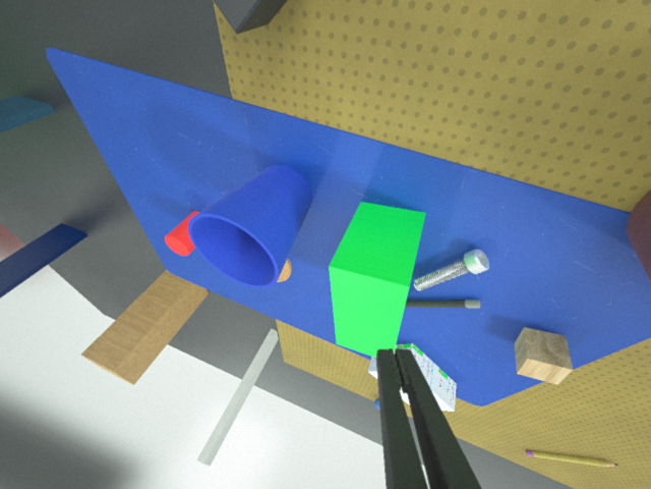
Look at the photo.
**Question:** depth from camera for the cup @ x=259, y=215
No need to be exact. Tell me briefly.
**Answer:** Close to 0.19 m.

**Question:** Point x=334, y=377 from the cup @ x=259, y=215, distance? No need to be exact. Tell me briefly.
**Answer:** Around 0.50 m.

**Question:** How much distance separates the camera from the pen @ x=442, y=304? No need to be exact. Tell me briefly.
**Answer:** Estimated at 0.28 m.

